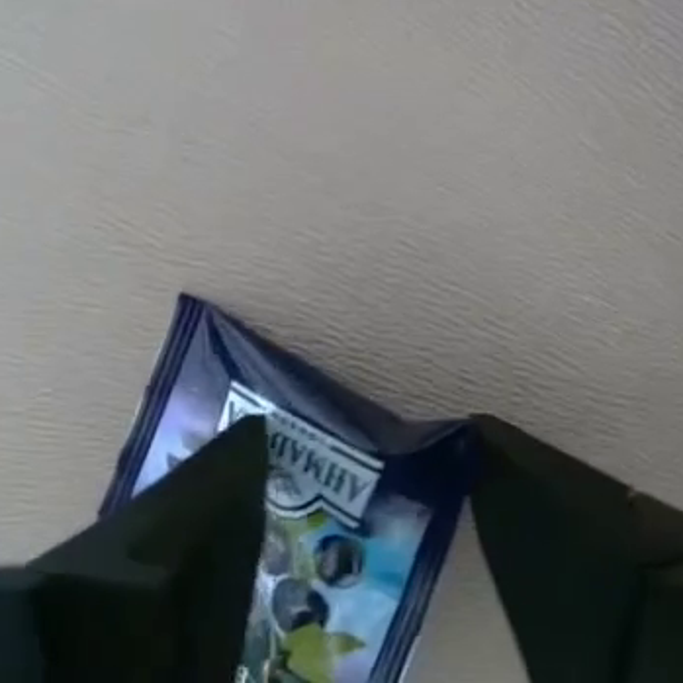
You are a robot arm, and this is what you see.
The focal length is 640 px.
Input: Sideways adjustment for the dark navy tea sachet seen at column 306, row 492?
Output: left: 1.1 centimetres
